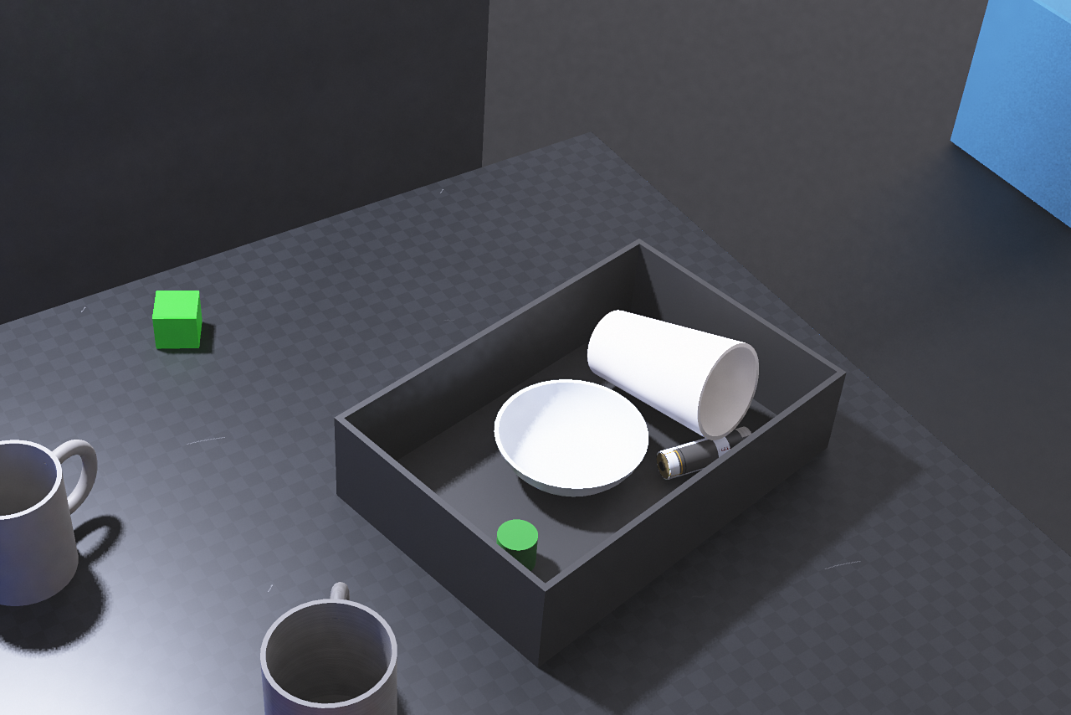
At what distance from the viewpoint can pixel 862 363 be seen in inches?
99.28

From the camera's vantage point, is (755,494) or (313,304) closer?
(755,494)

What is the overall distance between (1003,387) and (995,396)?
0.03 meters

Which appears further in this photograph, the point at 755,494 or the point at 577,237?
the point at 577,237

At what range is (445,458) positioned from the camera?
46.20 inches

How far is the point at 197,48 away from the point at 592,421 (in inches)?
20.74

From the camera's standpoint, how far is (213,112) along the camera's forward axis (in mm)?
1495

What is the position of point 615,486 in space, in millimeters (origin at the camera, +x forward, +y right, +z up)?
(1163, 57, -91)

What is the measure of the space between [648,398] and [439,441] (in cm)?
15.3

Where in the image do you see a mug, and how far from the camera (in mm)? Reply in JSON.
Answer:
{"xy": [330, 660], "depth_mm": 992}

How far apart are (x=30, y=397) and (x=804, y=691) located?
23.23 inches

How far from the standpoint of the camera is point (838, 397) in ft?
3.85

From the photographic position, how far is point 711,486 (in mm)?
1093

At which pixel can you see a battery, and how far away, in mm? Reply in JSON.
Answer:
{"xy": [696, 454], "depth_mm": 1164}

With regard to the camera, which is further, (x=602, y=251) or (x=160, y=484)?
(x=602, y=251)

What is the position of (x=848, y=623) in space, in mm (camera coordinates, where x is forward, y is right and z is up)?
(1087, 207, -176)

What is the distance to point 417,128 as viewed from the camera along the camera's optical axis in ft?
5.40

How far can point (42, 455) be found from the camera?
1.05 metres

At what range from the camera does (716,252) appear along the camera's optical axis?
4.511 ft
